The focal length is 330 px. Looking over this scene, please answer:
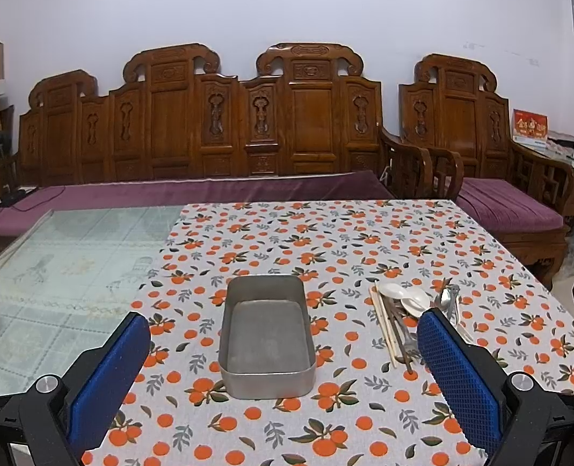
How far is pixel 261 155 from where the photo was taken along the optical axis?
1555mm

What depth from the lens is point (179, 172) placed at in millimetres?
1563

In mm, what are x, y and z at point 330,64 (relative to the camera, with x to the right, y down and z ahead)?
(215, -821, 1458)

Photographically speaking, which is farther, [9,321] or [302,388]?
[9,321]

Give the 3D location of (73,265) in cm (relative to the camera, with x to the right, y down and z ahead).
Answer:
(-50.4, 8.2, 66.4)

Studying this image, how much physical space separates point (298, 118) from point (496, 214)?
3.265ft

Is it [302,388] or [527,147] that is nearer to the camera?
[302,388]

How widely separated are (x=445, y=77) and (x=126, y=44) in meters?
1.706

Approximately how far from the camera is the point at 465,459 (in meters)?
0.280

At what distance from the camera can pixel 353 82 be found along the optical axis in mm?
1486

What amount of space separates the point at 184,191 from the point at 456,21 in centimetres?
167.8

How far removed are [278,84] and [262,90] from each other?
0.084 m

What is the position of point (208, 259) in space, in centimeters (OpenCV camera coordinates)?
(-16.8, 5.8, 69.4)

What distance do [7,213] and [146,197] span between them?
0.770m

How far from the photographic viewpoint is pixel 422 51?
1437mm

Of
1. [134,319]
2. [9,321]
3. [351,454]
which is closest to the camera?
[134,319]

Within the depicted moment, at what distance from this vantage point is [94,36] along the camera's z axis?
1.353 meters

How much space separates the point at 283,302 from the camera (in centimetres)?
56.5

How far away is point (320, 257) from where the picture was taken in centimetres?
70.1

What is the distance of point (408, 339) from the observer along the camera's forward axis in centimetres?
47.6

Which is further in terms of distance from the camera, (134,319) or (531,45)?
(531,45)

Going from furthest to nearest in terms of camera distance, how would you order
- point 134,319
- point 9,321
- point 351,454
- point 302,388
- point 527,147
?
1. point 527,147
2. point 9,321
3. point 302,388
4. point 351,454
5. point 134,319

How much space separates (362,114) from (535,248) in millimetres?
1036
